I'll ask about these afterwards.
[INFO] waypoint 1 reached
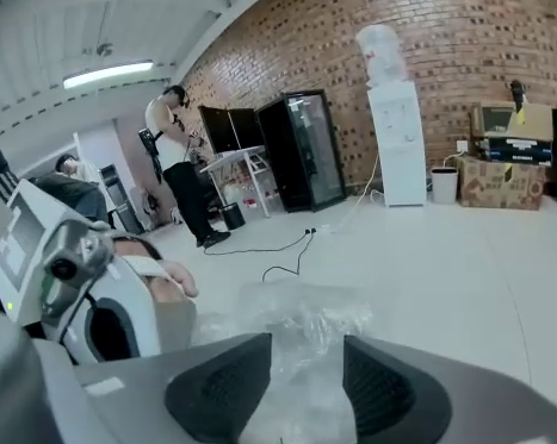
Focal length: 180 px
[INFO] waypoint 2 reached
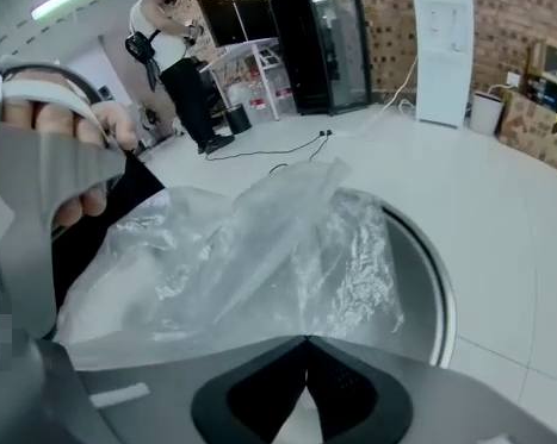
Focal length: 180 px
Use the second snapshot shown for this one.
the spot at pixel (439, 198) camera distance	46.0 cm.
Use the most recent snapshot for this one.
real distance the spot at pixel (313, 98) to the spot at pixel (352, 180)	111.9 cm.
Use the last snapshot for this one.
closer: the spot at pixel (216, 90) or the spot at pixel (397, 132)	The spot at pixel (397, 132).
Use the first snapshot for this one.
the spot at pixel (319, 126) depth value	149.1 cm.
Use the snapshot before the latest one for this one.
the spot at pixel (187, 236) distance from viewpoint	258.0 cm.
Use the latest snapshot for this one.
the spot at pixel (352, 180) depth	66.0 cm.
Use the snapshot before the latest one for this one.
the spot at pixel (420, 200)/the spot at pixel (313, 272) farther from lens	The spot at pixel (420, 200).
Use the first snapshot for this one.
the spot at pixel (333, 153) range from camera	157.6 cm.
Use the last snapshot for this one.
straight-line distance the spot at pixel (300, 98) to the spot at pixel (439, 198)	144.7 cm.
